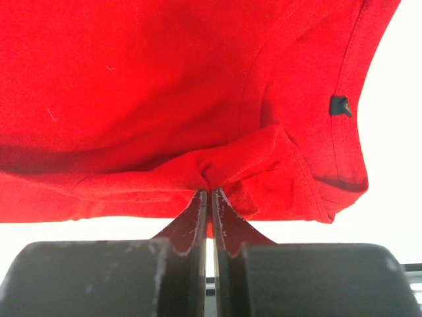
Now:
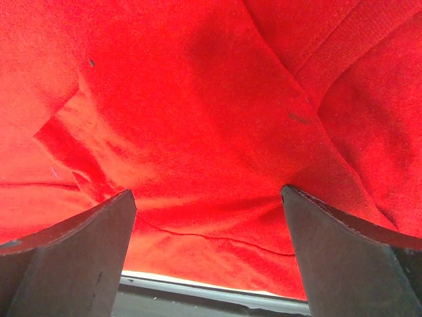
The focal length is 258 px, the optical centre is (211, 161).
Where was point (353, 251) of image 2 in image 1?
on the gripper
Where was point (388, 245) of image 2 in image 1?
on the gripper
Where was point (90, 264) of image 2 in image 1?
on the gripper
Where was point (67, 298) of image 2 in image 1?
on the gripper
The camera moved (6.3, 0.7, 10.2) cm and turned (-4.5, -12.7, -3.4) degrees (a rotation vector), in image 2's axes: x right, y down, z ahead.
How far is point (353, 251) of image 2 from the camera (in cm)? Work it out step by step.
In image 1: it moves with the camera, so can't triangulate
Estimated depth ~ 7.7 cm
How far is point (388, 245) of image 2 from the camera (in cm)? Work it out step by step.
In image 1: it moves with the camera, so can't triangulate
Estimated depth ~ 6.4 cm
